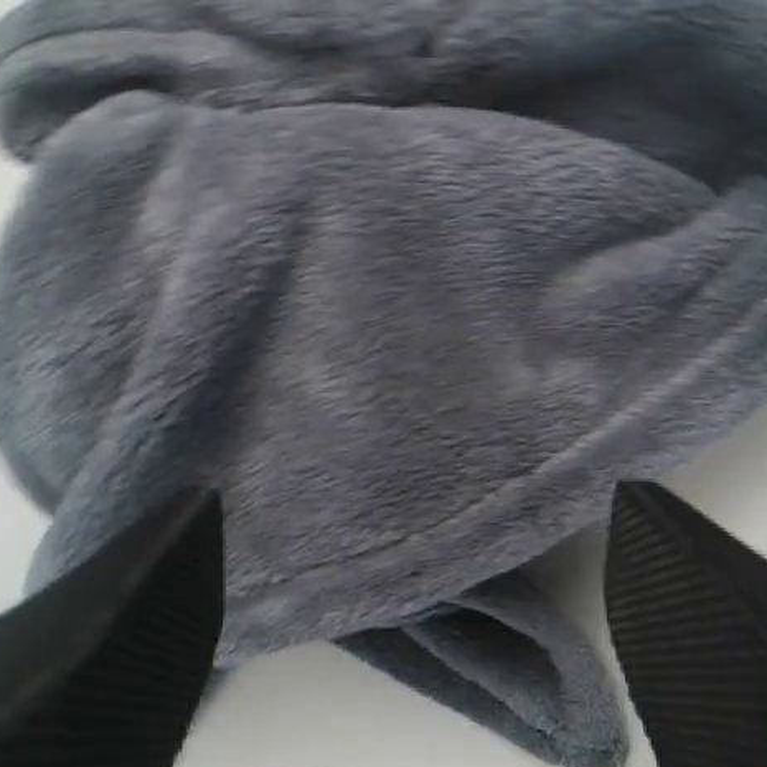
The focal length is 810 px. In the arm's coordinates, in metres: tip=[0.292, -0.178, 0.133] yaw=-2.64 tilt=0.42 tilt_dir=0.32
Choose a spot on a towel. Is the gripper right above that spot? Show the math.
Towel: pixel (428, 329)
Where the gripper would land: (568, 386)
Error right in the picture ~ -0.033 m
Error up in the picture ~ 0.015 m
Picture right, in the arm's axes = (cos(yaw), sin(yaw)) = (cos(-2.64), sin(-2.64)) = (-0.877, -0.481)
Picture up, in the arm's axes = (-sin(yaw), cos(yaw)) = (0.481, -0.877)
Move = error right * picture right + error up * picture up = -0.033 * (-0.877, -0.481) + 0.015 * (0.481, -0.877) = (0.036, 0.003) m
New position = tip + move = (0.292, -0.178) + (0.036, 0.003) = (0.328, -0.175) m
Distance to move = sqrt(0.036**2 + 0.003**2) = 0.036 m
Lined up (within 0.02 m)? 0.036 >= 0.02, so no
